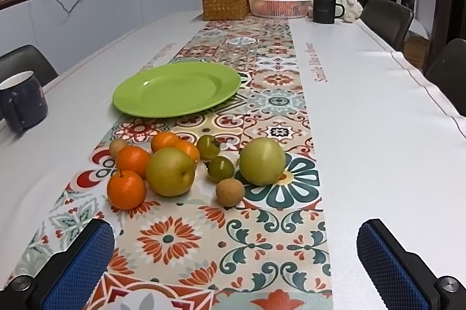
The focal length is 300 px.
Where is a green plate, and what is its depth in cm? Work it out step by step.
Position in the image: (177, 90)
Endpoints: (113, 103), (239, 76)
Size in the image = √((239 - 113)² + (103 - 76)²) = 129 px
Actual size ≈ 21.9 cm
Depth = focal length · actual size / size in the image = 300 · 21.9 / 129 = 50.9 cm
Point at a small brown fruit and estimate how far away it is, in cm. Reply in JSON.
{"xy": [230, 191], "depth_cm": 27.5}
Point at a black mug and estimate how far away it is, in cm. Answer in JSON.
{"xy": [323, 7], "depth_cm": 95.7}
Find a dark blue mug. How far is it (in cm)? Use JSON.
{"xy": [22, 98], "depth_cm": 40.7}
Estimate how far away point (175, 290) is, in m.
0.206
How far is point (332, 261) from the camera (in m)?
0.222
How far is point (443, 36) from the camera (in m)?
1.572
